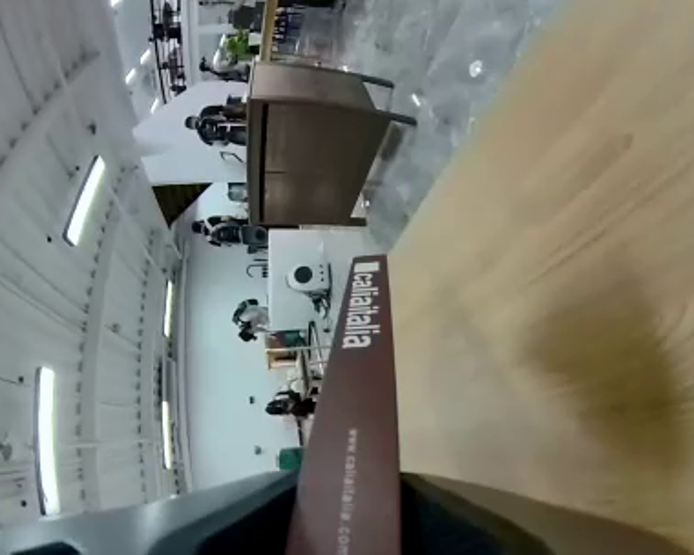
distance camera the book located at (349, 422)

9.1 cm

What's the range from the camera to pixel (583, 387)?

16.5 cm

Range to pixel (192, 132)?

346.0 cm

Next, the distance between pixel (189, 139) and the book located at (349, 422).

456.9 cm

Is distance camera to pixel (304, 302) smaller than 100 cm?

no

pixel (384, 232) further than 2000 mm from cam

no

